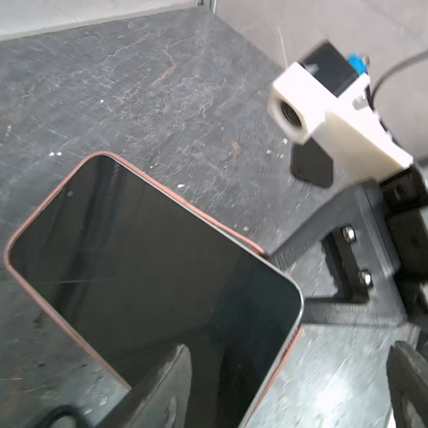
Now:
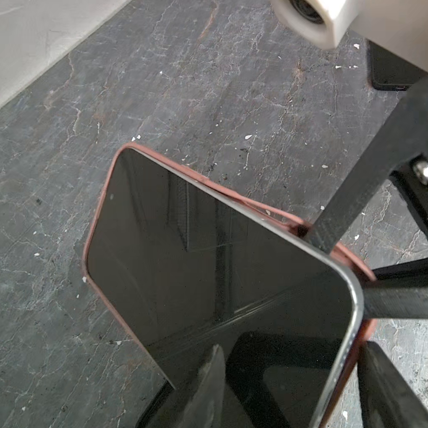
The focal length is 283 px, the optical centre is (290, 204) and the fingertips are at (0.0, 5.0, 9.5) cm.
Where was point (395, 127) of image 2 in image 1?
[338, 205]
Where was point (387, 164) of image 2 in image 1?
[330, 225]
